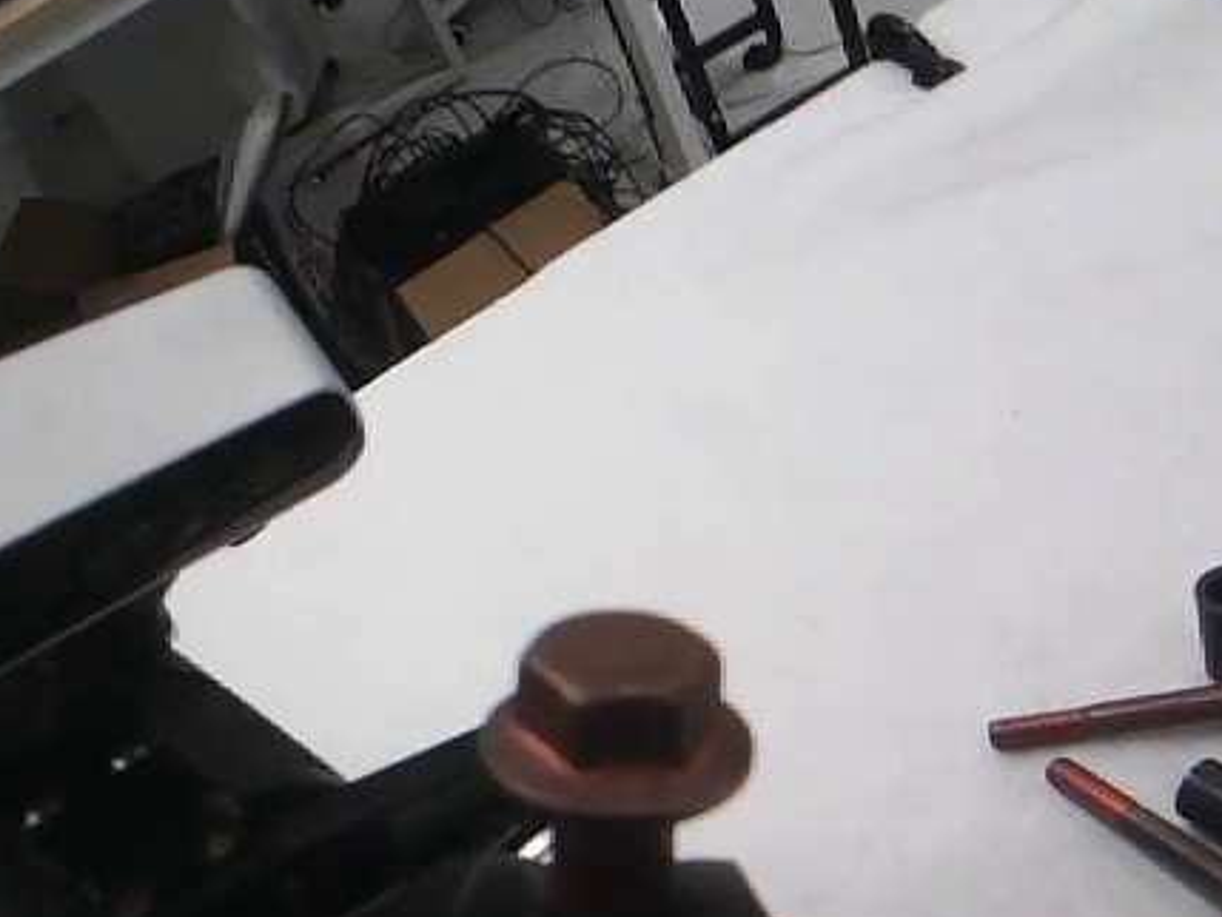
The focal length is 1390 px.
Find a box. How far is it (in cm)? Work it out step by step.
Pixel: (559, 217)
Endpoints: (413, 315), (586, 200)
Apparent size = √((586 - 413)² + (315 - 200)²) = 208 px
Physical size ≈ 28.9 cm
Distance = focal length × physical size / apparent size = 1390 × 28.9 / 208 = 193.1 cm
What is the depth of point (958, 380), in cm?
52.8
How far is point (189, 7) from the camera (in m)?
2.92
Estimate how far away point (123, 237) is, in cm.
207.1
